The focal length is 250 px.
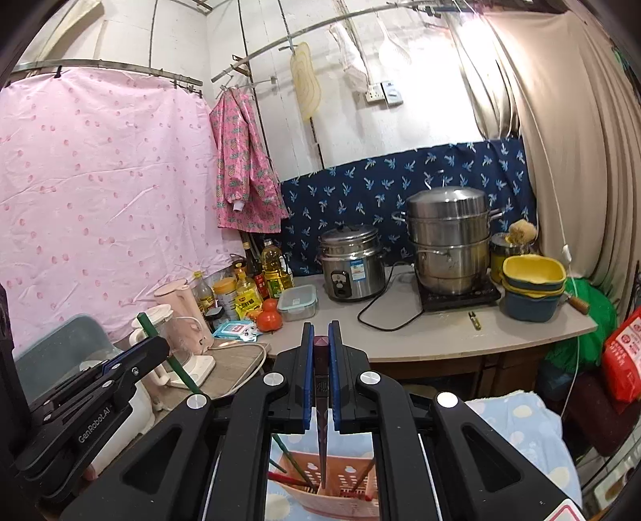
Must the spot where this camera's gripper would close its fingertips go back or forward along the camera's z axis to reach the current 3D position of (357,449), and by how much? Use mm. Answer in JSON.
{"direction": "forward", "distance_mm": 266}

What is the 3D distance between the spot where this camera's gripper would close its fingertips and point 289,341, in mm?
702

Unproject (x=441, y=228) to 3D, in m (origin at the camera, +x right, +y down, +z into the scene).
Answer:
(0.349, -0.120, 0.664)

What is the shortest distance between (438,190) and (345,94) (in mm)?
733

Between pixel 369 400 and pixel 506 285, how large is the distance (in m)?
0.722

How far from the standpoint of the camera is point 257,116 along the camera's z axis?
1160 millimetres

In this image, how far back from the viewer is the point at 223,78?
972 mm

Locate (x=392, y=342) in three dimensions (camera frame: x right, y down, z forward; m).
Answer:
(0.200, 0.208, 0.667)

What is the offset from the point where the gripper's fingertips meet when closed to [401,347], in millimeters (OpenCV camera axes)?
(217, 178, 506)

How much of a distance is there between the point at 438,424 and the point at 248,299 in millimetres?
947

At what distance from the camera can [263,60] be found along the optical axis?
1.018m

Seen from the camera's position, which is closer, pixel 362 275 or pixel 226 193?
pixel 362 275

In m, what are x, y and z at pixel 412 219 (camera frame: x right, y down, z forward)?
(0.288, -0.159, 0.749)

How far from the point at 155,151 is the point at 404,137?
3.614 ft

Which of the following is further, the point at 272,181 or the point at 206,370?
the point at 272,181

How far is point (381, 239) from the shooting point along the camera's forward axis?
1.134 metres

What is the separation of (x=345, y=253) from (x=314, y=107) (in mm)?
601

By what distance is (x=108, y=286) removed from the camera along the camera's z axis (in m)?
0.569

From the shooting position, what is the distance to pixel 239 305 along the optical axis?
94.7 cm

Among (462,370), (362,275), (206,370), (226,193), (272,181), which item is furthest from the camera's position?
(272,181)

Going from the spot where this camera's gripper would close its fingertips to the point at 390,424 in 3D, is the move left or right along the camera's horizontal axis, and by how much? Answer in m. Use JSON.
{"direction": "right", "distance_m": 0.018}

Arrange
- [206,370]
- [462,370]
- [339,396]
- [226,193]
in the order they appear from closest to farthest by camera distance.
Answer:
[339,396]
[206,370]
[462,370]
[226,193]

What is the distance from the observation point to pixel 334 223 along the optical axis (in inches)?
45.72

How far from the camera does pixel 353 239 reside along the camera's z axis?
87.4cm

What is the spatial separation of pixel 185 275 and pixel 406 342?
0.860m

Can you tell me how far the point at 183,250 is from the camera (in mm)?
914

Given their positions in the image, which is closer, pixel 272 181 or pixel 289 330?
pixel 289 330
